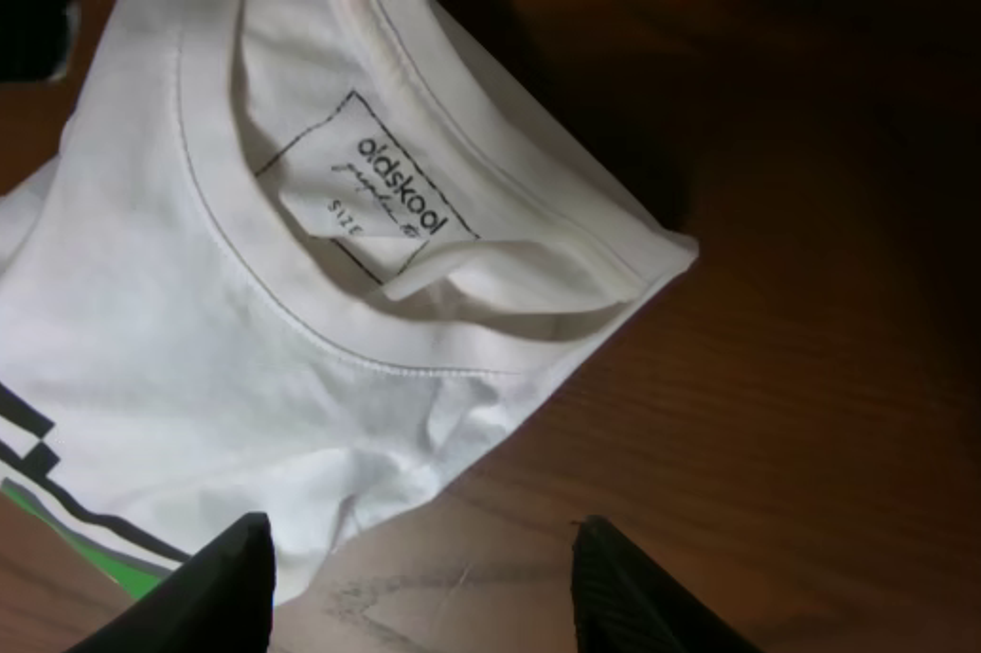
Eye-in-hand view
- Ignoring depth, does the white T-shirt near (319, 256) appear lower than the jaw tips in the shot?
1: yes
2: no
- 2
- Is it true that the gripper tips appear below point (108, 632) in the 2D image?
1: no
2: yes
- 1
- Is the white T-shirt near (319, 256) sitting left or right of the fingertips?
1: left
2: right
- 1
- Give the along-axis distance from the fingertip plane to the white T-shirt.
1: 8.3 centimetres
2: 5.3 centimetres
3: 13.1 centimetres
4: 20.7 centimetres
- 1
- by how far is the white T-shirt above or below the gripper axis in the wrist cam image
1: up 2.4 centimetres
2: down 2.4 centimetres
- 1
